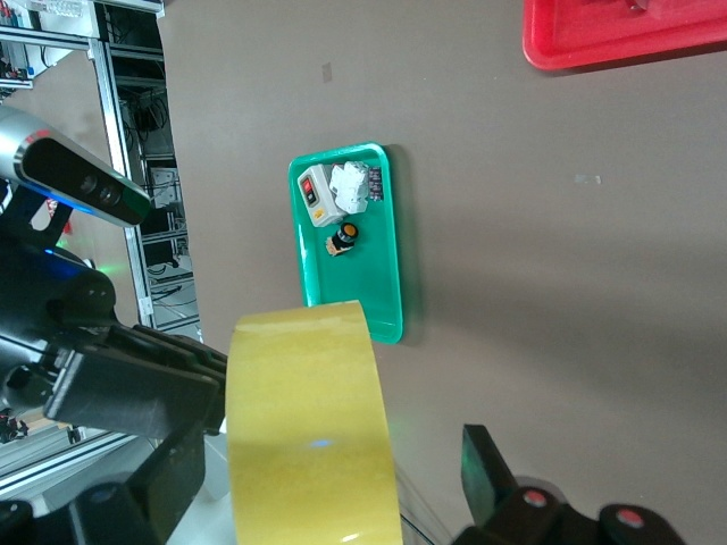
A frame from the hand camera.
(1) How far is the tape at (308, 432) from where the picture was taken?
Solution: 153 mm
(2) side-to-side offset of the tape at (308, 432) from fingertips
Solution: left 10 mm
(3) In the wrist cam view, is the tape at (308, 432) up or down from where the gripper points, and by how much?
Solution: up 6 mm
